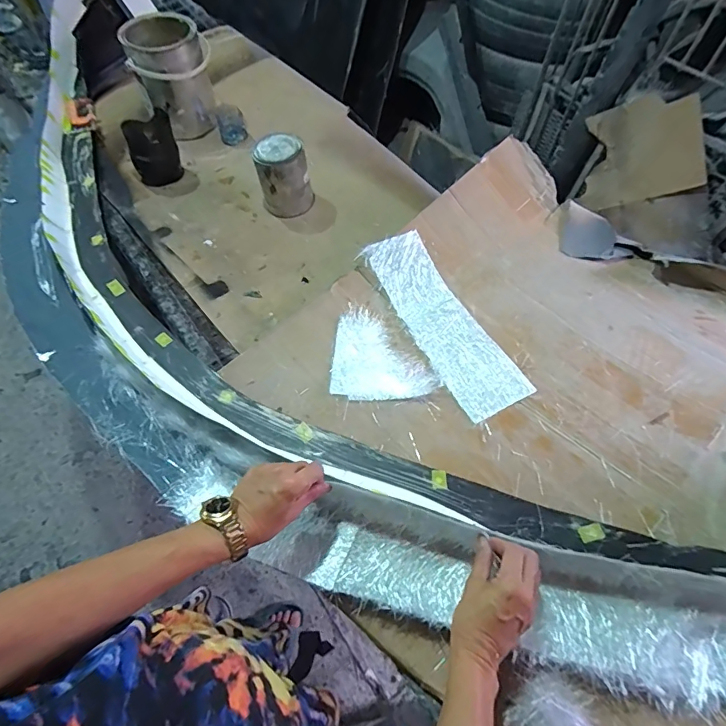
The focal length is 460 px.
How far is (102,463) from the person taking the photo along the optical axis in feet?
4.703

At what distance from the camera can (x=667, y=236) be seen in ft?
4.902

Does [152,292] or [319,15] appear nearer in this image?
[152,292]

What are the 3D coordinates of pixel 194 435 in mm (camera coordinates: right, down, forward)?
(-238, 103, 641)

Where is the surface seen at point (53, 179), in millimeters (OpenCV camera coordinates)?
(-614, -364, 908)

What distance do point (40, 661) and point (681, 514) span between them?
2.379ft

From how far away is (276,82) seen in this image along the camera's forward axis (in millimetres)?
1170

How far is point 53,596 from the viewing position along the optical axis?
1.210ft

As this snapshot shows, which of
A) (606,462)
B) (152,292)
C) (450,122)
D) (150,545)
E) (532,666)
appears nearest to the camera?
(150,545)

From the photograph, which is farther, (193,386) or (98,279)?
(98,279)

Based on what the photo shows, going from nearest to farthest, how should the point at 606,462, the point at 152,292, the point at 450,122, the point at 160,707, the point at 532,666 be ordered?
the point at 160,707, the point at 532,666, the point at 606,462, the point at 152,292, the point at 450,122

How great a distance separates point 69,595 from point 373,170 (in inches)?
37.87

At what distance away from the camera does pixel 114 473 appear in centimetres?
141.6

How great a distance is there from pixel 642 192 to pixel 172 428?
1.516 meters

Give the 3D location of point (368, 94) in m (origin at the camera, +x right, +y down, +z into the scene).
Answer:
(0.021, -1.171, 2.004)

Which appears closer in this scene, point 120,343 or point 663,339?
point 120,343

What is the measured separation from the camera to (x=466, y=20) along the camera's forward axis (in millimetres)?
1713

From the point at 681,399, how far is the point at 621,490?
19.6 centimetres

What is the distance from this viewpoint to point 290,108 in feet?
3.703

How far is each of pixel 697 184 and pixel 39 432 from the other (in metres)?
2.153

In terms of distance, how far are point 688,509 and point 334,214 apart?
0.810m

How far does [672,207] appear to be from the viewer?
1.431 metres

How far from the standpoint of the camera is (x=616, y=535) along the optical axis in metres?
0.571
